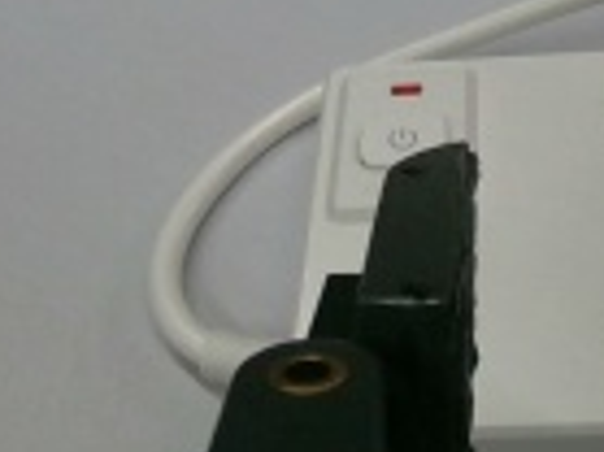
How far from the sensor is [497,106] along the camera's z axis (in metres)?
0.194

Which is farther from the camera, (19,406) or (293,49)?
(293,49)

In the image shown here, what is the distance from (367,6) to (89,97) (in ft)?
0.252

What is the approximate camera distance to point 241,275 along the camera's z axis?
0.216 meters

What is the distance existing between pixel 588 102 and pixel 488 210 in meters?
0.034

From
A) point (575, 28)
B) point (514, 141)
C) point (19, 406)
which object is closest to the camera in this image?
point (514, 141)

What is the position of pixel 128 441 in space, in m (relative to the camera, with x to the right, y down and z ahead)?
(-0.033, 0.043, 0.201)

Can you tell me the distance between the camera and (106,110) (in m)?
0.255

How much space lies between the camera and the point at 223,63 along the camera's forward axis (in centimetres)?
25.6

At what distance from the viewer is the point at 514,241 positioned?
176mm

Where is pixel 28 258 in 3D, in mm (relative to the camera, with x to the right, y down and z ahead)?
(-61, 7, 234)

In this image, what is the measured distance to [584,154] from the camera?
18.2 cm

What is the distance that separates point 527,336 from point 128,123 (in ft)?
0.421

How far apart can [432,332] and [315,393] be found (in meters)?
0.011

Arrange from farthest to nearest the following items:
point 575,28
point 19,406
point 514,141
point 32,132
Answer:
point 32,132 > point 575,28 > point 19,406 > point 514,141

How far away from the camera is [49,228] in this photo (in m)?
0.238

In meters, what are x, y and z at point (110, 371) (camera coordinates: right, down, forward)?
(-0.039, 0.030, 0.211)

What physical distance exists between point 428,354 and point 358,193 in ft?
0.365

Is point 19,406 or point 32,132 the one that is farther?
point 32,132

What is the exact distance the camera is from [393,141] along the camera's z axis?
19.2 cm

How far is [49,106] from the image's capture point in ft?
0.858

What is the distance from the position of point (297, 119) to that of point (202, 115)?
2.7 centimetres

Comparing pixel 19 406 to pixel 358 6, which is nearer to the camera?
pixel 19 406
